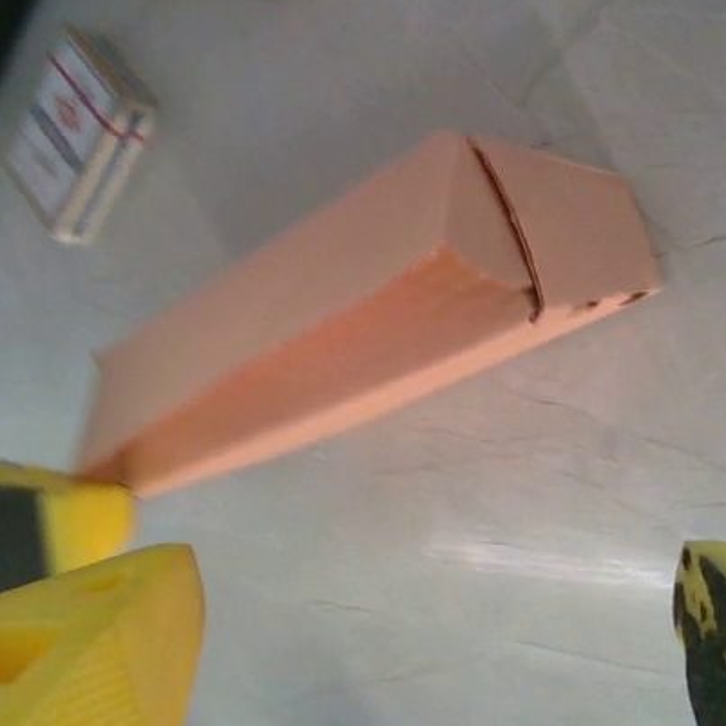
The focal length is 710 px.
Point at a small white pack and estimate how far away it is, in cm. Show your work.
Position in the image: (80, 136)
Endpoints: (44, 225), (117, 53)
Size in pixels = sqrt((117 - 44)^2 + (225 - 53)^2) = 187 px
True size ≈ 9.3 cm
Depth = focal length * true size / size in pixels = 710 * 9.3 / 187 = 35.3 cm
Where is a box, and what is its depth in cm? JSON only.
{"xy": [379, 310], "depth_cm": 14.0}
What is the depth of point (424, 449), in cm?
28.3
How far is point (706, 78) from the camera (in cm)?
22.1
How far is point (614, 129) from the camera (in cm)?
23.6
